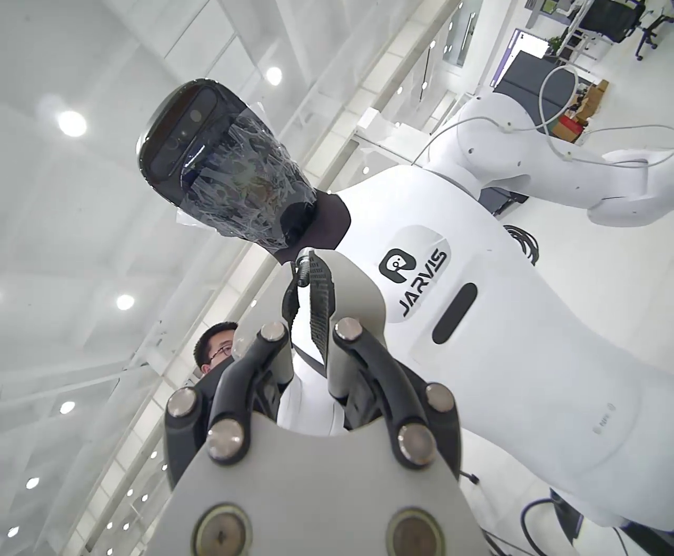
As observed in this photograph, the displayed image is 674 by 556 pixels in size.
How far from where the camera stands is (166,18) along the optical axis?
2.21 meters

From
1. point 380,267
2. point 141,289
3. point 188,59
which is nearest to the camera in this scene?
point 380,267

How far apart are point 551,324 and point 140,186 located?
11.853 ft

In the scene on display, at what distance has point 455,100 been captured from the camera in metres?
5.17

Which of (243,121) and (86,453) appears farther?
(86,453)

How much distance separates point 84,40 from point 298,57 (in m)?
2.48

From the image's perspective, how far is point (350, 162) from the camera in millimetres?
4619

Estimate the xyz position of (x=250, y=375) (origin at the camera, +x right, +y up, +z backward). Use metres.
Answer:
(-0.021, -0.030, -0.073)

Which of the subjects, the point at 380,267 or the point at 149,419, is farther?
the point at 149,419

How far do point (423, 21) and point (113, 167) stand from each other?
5384mm

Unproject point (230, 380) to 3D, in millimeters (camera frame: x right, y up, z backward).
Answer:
(-26, -31, -71)

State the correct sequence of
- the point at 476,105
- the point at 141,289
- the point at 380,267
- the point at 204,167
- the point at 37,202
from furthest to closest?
the point at 141,289 > the point at 37,202 > the point at 476,105 > the point at 204,167 > the point at 380,267

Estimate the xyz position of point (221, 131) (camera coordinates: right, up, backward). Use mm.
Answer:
(-111, 152, -276)

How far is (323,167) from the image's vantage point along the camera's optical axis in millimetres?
4388

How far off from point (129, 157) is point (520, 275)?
3472 mm

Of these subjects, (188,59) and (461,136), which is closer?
(461,136)

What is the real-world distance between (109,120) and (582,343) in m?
3.48

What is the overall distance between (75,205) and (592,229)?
15.487 feet

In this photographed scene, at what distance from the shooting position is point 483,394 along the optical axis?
0.26 m

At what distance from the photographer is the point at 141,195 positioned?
2910 millimetres

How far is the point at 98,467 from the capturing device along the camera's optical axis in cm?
469.1

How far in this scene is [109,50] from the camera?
6.722 ft

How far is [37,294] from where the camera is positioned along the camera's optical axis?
8.546 feet
